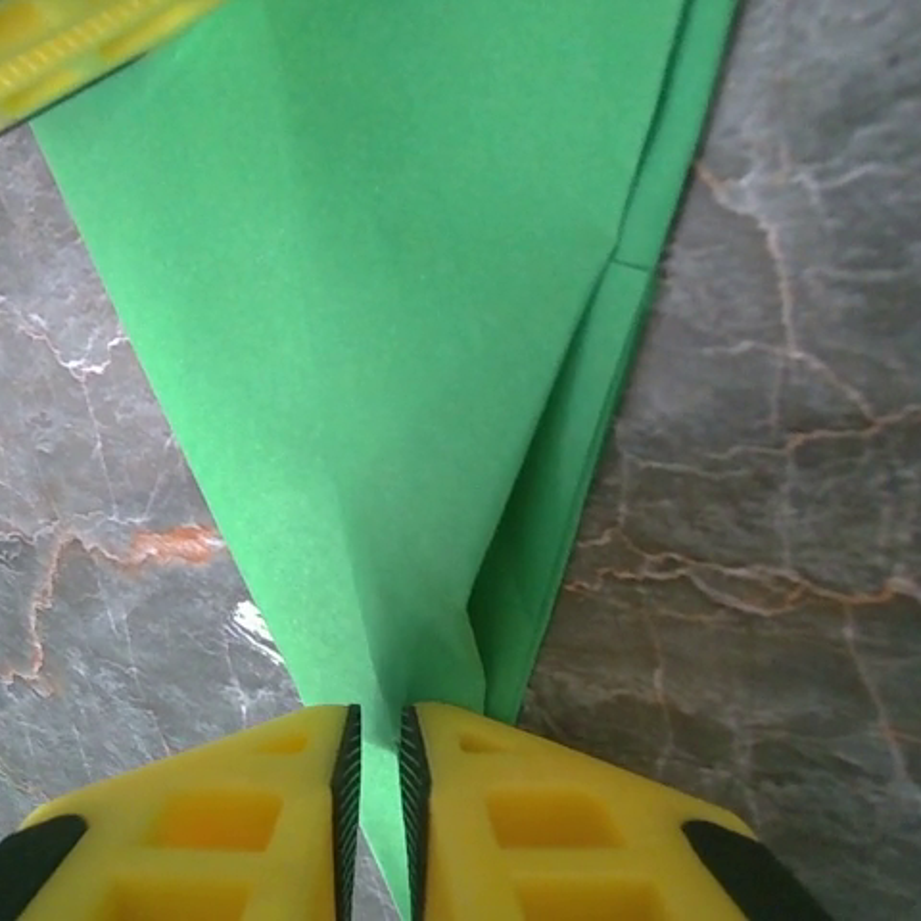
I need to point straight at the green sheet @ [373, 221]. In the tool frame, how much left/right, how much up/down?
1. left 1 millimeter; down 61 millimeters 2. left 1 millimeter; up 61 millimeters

2

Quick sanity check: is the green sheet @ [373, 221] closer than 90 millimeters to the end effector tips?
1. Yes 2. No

1

